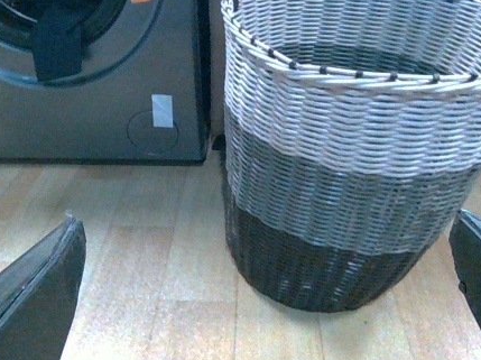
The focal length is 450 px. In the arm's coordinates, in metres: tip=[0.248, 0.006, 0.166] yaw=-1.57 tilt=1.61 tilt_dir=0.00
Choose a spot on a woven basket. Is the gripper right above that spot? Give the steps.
Woven basket: pixel (335, 109)
Going straight down, the gripper lands: below the picture
Offset right in the picture ≈ 0.118 m
Offset up in the picture ≈ 0.371 m
Picture right, in the arm's axes = (cos(yaw), sin(yaw)) = (cos(-1.57), sin(-1.57)) = (0.001, -1.000)
Picture up, in the arm's axes = (-sin(yaw), cos(yaw)) = (1.000, 0.001)
Move = offset right × picture right + offset up × picture up = 0.118 × (0.001, -1.000) + 0.371 × (1.000, 0.001) = (0.371, -0.118) m
Goal = tip + move = (0.248, 0.006) + (0.371, -0.118) = (0.619, -0.112) m
Length of the move = √(0.371² + (-0.118)²) = 0.389 m
Lined up (within 0.02 m)? 0.389 ≥ 0.02, so no
